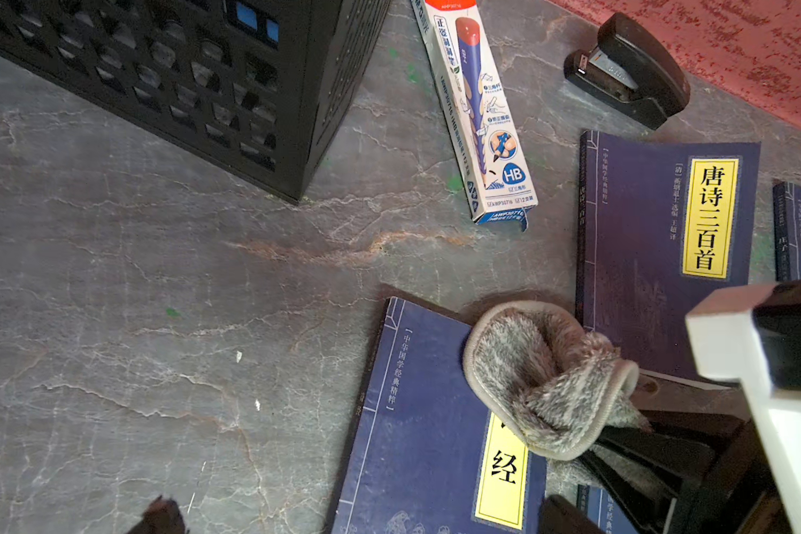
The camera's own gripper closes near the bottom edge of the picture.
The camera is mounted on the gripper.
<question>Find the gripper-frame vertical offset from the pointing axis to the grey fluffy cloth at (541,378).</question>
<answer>Down 0.052 m.</answer>
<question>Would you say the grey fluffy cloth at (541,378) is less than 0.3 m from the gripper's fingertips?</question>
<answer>Yes.</answer>
